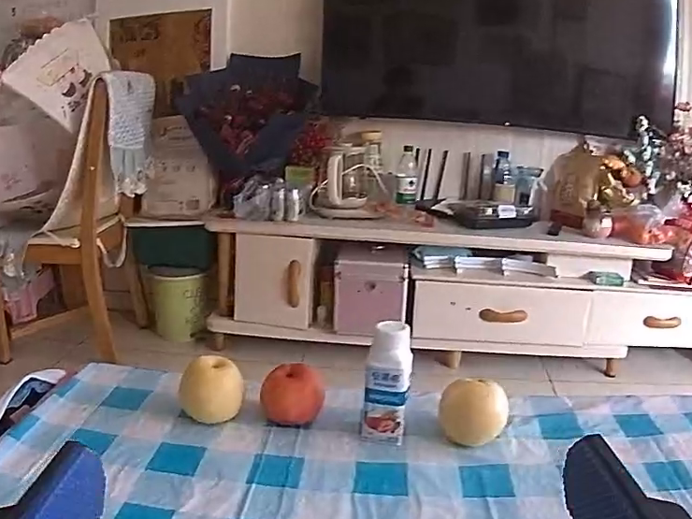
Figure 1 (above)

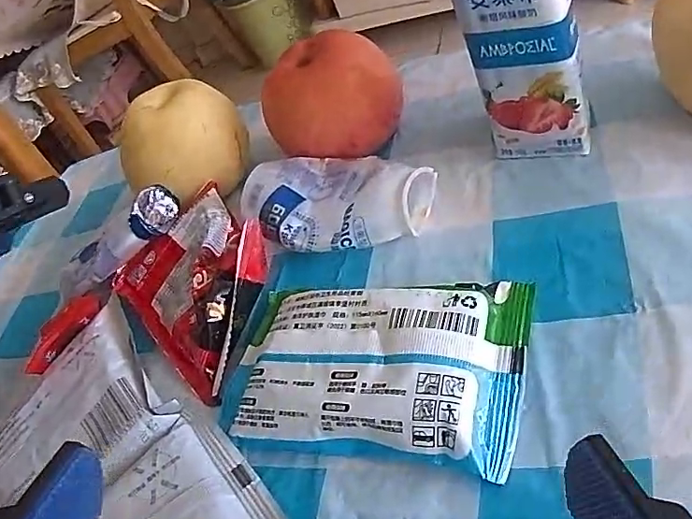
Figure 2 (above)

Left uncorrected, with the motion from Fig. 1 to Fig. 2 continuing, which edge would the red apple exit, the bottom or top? Top.
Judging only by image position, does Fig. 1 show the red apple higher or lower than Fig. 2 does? Lower.
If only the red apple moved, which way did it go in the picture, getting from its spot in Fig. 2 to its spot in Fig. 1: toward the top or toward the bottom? Toward the bottom.
